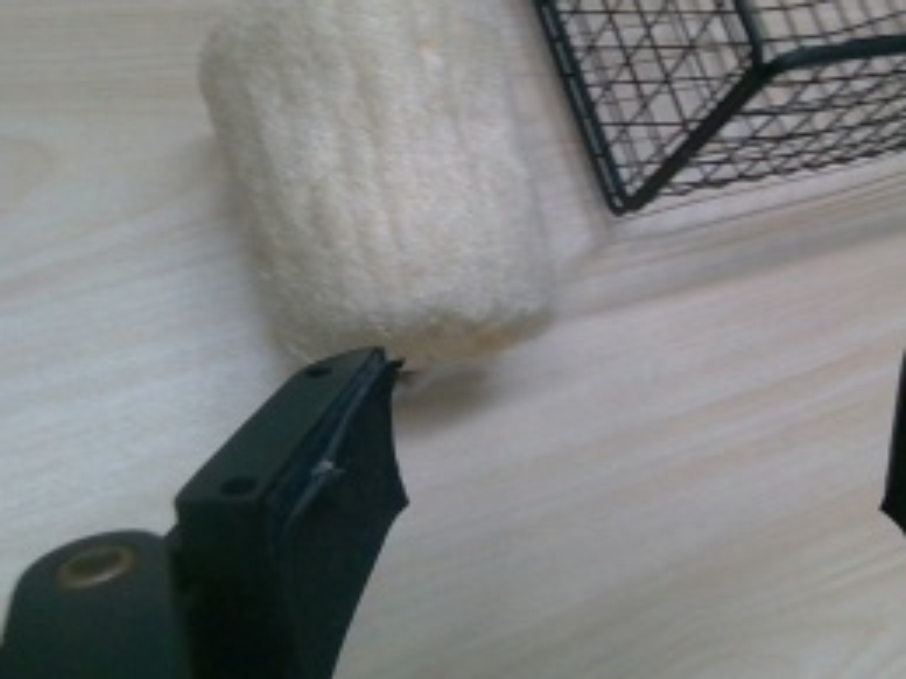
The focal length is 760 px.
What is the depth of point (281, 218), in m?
0.143
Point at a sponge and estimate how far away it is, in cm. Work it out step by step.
Location: (379, 145)
Opposite edges: (245, 207), (509, 125)
Size in the image = √((509 − 245)² + (207 − 125)²) = 276 px
Real size ≈ 5.5 cm
Depth = focal length × real size ÷ size in the image = 760 × 5.5 ÷ 276 = 15.1 cm
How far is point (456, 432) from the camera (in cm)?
19.1
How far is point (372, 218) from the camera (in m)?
0.139
